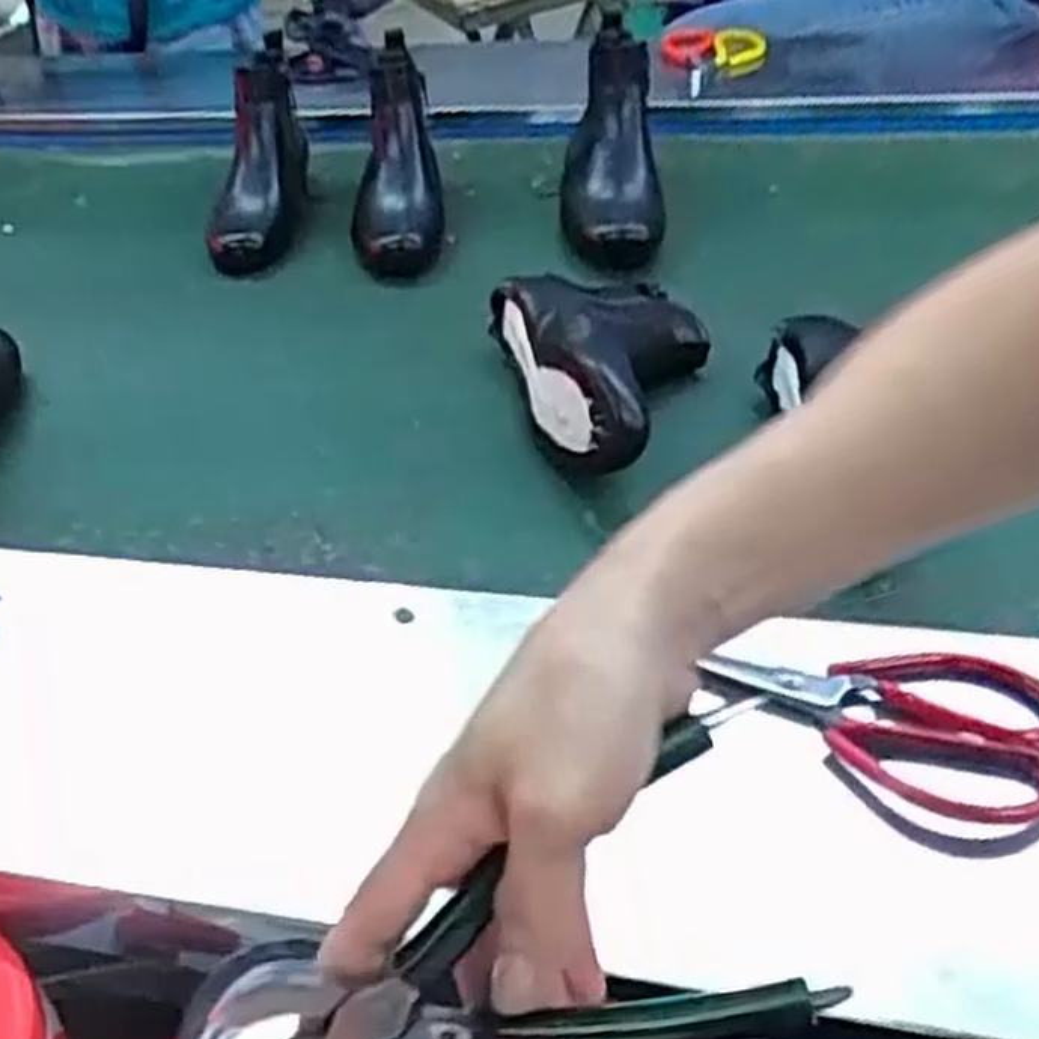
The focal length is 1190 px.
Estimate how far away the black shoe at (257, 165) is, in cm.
115.8
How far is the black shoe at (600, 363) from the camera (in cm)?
84.0
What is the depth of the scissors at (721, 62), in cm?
131.7
